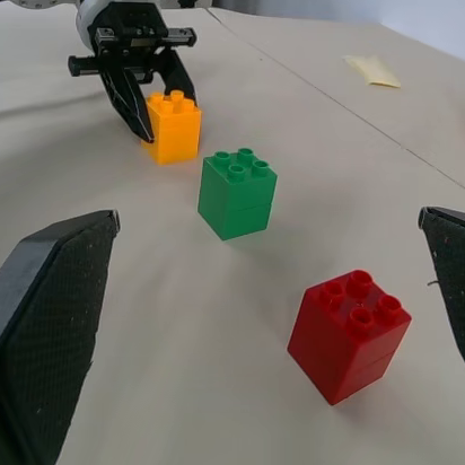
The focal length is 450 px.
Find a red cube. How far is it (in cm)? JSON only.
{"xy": [350, 327], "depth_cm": 16.5}
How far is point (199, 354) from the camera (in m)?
0.188
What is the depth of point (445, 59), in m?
0.775
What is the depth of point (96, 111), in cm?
37.0
